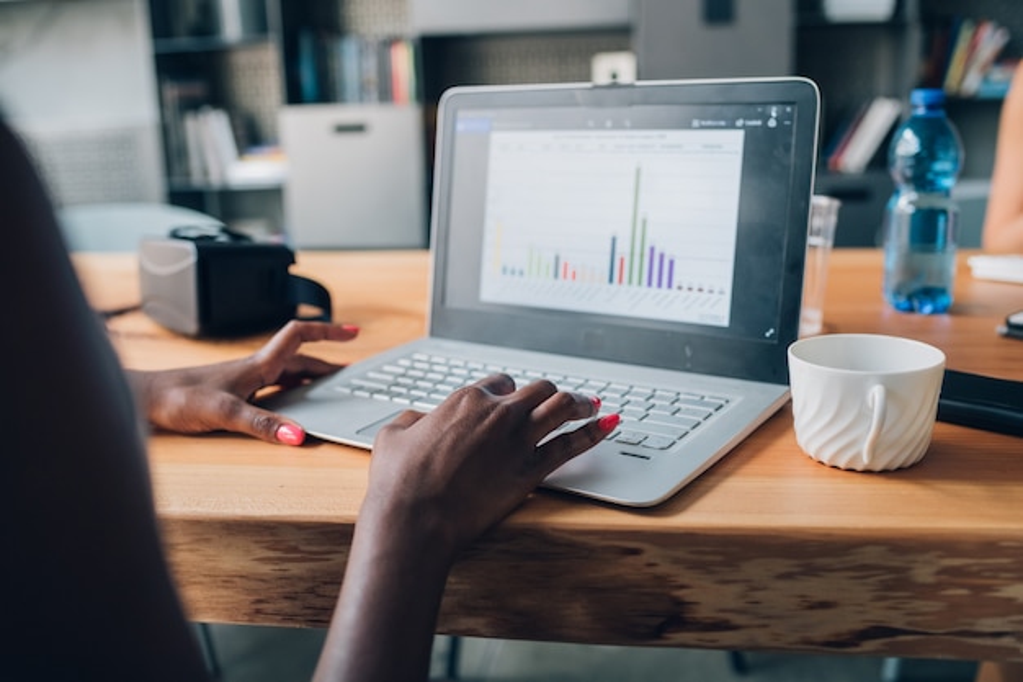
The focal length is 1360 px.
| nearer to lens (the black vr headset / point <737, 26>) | black vr headset |
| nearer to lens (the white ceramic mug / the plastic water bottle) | white ceramic mug |
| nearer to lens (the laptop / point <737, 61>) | laptop |
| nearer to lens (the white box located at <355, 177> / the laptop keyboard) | laptop keyboard |
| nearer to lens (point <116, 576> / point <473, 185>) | point <116, 576> |
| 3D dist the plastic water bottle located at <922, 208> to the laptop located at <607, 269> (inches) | 14.2 |
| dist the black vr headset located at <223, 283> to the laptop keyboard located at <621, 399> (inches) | 15.8 |
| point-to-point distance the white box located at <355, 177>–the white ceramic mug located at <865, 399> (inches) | 78.5 |
